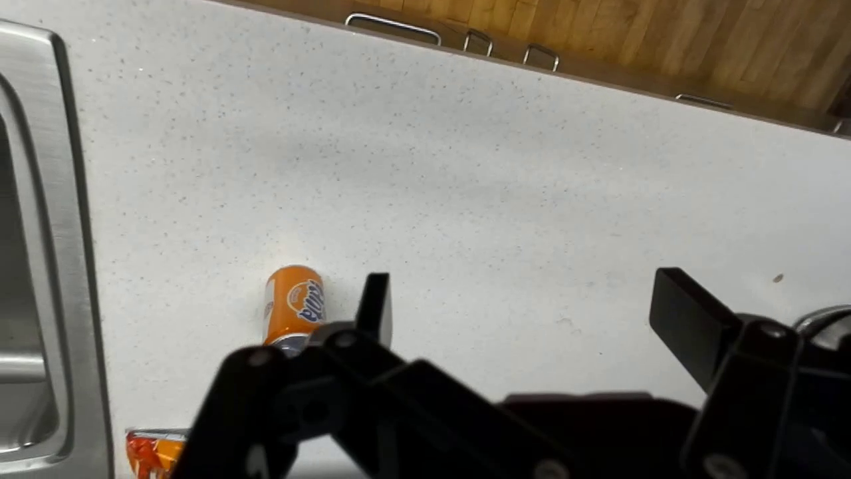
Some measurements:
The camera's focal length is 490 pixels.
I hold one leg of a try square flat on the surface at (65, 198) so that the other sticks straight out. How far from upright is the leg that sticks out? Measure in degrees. 0°
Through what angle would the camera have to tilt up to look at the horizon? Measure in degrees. 56°
